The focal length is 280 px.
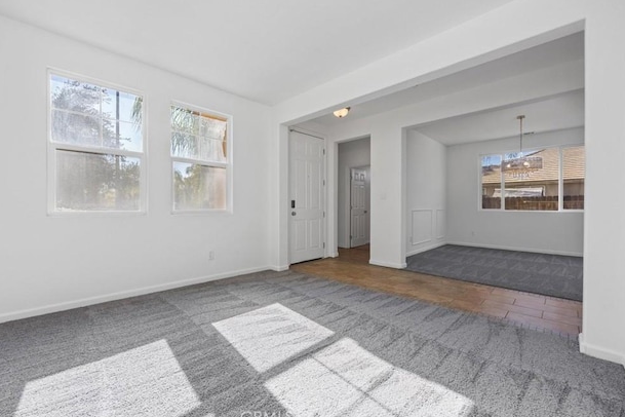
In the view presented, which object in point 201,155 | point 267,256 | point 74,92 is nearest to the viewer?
point 74,92

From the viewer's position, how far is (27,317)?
255 centimetres

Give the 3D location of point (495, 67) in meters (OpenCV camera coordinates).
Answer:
(2.13, -1.65, 3.17)

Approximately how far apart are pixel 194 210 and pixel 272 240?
4.41 feet

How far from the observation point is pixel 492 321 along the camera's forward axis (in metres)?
2.48

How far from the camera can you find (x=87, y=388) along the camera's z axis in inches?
63.5

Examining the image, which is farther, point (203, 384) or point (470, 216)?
point (470, 216)

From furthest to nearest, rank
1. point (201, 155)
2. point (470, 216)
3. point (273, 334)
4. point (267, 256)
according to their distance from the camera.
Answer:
1. point (470, 216)
2. point (267, 256)
3. point (201, 155)
4. point (273, 334)

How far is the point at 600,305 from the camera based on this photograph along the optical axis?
1.85 meters

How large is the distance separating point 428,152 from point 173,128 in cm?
529

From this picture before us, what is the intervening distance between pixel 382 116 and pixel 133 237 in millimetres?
4169

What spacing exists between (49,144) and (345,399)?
3372mm

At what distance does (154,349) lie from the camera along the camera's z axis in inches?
79.7

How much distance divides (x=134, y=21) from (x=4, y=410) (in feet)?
9.50

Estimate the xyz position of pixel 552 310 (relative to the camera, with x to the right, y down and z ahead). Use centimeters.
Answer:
(242, 103, 275)

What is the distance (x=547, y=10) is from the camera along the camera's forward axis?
80.5 inches

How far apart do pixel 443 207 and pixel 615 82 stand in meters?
5.68

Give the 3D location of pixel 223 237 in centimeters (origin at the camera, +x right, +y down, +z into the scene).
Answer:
(-128, 42, 397)

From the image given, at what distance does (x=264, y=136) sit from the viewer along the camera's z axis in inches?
177

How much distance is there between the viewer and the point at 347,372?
5.69ft

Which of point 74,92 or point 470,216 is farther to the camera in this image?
point 470,216

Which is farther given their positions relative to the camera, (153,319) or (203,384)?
(153,319)

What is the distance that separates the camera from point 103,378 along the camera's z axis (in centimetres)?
170
